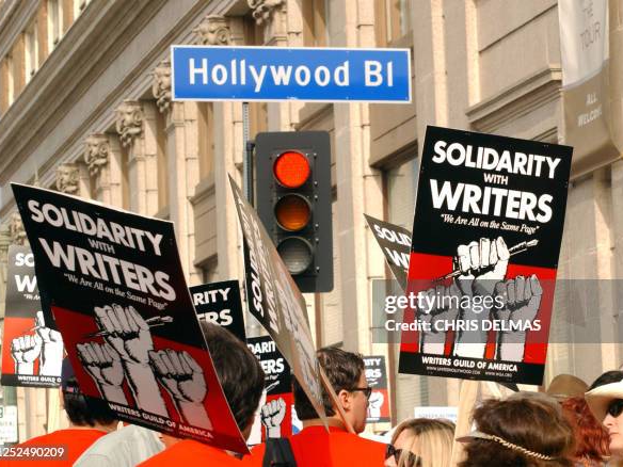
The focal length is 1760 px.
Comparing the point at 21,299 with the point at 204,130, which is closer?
the point at 21,299

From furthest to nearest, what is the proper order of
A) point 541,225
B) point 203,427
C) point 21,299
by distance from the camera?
point 21,299, point 541,225, point 203,427

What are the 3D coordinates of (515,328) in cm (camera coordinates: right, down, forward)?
(93, 43, 800)

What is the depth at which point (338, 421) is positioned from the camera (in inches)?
242

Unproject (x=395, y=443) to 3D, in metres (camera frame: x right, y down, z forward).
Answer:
(0.30, 0.76, 6.42)

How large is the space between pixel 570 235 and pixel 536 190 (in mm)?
7994

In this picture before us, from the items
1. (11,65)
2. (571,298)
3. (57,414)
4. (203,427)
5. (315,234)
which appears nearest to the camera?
(203,427)

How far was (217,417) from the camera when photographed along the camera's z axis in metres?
4.50

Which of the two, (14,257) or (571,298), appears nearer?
(571,298)

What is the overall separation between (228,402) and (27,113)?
4408 centimetres

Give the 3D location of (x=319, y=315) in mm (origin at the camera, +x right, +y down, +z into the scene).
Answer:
(118, 1204, 26031)

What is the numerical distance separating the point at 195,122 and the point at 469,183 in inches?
1001

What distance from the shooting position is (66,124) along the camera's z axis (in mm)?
44976

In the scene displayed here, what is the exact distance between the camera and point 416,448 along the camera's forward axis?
6.37 meters

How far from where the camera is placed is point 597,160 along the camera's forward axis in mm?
15302

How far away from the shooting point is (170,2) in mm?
34878

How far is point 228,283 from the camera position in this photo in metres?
11.6

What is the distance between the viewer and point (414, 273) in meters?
8.07

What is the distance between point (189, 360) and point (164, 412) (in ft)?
0.69

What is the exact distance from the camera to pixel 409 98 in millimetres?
12234

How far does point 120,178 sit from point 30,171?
10.6 meters

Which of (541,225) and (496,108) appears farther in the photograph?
(496,108)

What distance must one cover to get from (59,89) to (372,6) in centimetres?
2181
